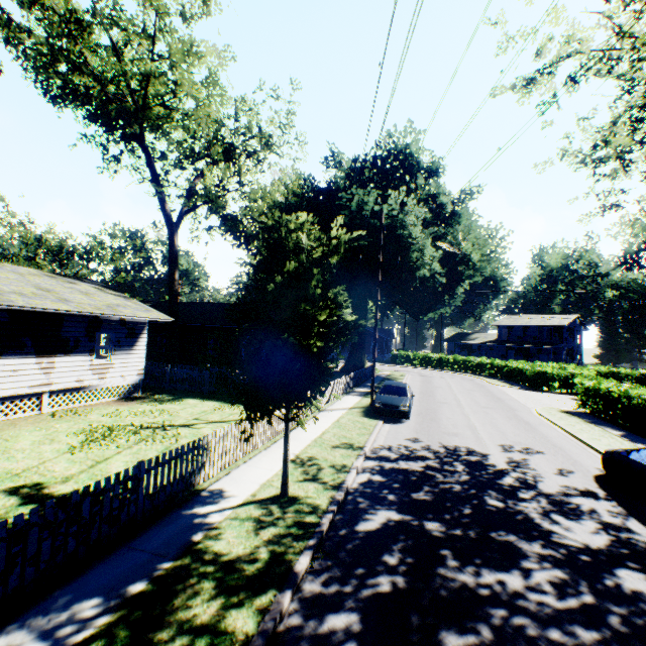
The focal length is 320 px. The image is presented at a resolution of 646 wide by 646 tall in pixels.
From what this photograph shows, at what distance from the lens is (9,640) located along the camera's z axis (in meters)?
3.99

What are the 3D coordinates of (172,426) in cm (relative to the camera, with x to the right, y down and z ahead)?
(-621, 426, 1329)

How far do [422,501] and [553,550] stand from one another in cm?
275

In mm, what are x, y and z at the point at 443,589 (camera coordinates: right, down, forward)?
(2001, 4430, 5359)

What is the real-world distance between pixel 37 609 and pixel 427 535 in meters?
6.62

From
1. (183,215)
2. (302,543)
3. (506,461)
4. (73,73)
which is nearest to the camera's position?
(302,543)

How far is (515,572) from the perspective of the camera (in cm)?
586

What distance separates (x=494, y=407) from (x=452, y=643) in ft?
65.1

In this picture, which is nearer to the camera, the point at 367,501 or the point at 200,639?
the point at 200,639

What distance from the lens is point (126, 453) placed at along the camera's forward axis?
403 inches

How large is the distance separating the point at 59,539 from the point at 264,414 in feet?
12.7

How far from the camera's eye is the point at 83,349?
15.5 m

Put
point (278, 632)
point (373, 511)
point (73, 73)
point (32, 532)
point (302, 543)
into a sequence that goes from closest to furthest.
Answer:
point (278, 632), point (32, 532), point (302, 543), point (373, 511), point (73, 73)

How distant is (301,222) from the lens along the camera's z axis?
7664mm

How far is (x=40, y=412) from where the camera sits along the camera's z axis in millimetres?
13945

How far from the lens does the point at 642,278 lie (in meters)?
74.6

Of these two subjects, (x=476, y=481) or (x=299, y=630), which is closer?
(x=299, y=630)

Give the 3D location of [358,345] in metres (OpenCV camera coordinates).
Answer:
(4.15, 2.63, 37.38)

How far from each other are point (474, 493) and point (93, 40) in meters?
31.9

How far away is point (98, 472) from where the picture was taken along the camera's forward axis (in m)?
8.80

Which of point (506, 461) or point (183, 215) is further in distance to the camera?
point (183, 215)

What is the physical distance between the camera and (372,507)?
788 centimetres

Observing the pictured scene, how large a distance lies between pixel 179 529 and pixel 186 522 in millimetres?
253
